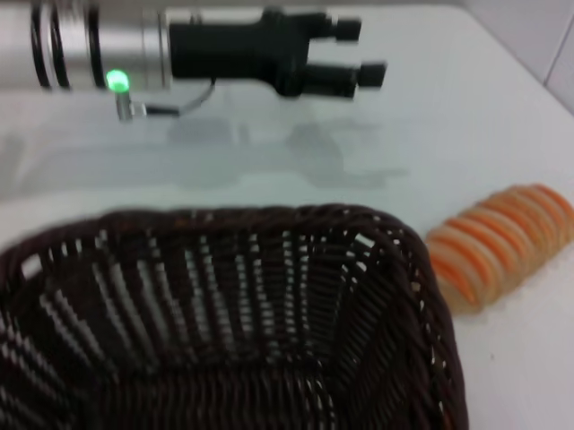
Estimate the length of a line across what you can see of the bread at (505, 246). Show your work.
Real span ≈ 6.4 cm
Endpoints: (480, 200), (524, 280)
Span in the image = √((524 − 480)² + (280 − 200)²) = 91 px
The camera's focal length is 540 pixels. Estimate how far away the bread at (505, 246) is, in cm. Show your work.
Depth = focal length × real span ÷ span in the image = 540 × 6.4 ÷ 91 = 38.0 cm
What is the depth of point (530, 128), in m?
0.560
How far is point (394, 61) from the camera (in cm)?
66.6
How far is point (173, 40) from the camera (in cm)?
38.7
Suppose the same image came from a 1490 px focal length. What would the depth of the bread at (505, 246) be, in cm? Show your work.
Depth = focal length × real span ÷ span in the image = 1490 × 6.4 ÷ 91 = 104.8 cm
